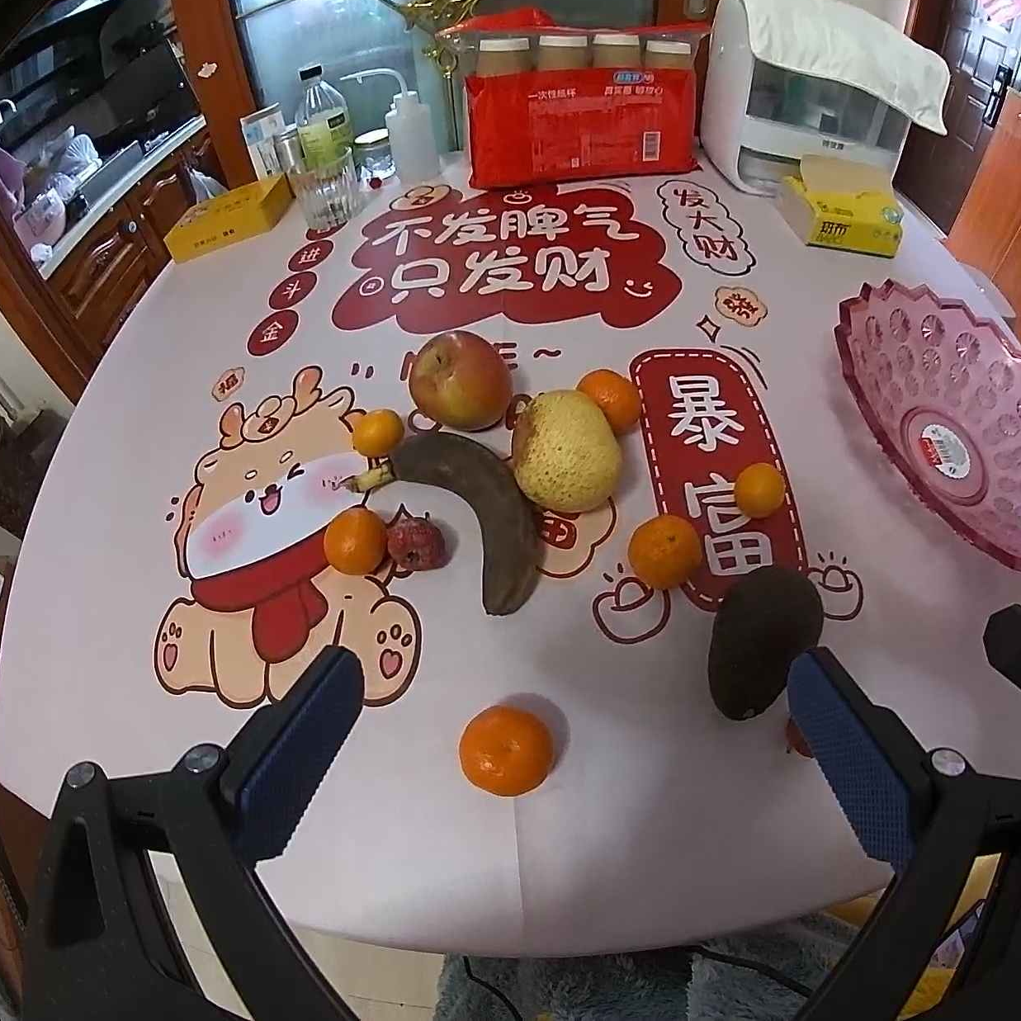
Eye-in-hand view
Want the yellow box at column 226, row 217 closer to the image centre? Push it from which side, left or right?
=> left
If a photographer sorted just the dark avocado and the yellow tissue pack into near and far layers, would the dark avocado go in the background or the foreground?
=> the foreground
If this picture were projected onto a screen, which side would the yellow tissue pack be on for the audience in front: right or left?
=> right
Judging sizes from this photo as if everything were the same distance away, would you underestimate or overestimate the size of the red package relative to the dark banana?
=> underestimate
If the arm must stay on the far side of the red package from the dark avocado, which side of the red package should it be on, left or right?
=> left
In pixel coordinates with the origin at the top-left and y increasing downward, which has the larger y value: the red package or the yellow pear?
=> the yellow pear
